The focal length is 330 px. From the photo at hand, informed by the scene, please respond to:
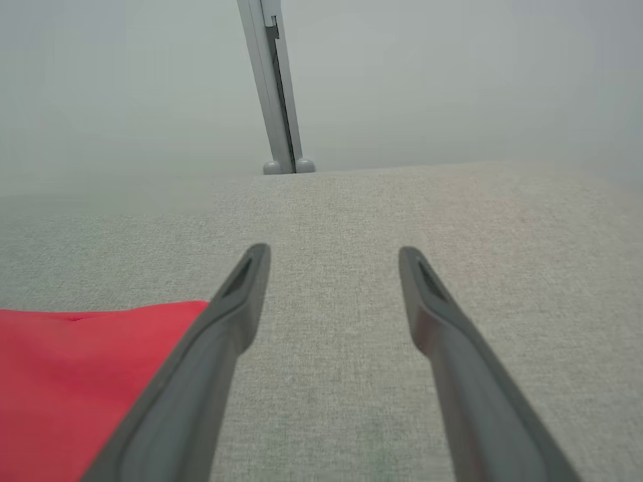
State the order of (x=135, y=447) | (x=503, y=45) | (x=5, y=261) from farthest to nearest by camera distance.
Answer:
(x=503, y=45) → (x=5, y=261) → (x=135, y=447)

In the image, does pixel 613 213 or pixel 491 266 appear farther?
pixel 613 213

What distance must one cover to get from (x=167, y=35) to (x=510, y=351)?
26.30 inches

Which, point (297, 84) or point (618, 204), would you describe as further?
point (297, 84)

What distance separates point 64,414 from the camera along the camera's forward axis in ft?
0.59

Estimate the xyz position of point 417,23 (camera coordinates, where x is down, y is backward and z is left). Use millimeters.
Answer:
(-351, -512, -154)

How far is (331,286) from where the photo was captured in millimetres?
245

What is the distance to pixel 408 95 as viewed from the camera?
58.6cm

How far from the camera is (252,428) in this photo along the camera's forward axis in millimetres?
178

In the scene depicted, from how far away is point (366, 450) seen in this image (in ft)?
0.54

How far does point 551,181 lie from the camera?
0.34 metres

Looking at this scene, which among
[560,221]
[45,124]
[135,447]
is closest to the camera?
[135,447]

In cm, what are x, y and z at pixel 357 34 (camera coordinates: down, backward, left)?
(-34.1, -53.1, -5.9)

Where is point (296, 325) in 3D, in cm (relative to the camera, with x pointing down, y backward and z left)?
(5.6, -22.2, 1.7)

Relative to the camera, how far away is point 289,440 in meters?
0.17

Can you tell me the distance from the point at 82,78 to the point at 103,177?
0.21m

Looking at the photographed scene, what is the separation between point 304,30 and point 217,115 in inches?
8.97

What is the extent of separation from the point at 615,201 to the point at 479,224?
0.15 metres

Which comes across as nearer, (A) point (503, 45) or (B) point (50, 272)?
(B) point (50, 272)

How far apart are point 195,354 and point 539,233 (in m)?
0.29

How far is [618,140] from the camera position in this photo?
0.59 meters

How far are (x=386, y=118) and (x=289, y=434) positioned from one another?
22.64 inches

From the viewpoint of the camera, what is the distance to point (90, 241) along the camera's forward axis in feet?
1.07
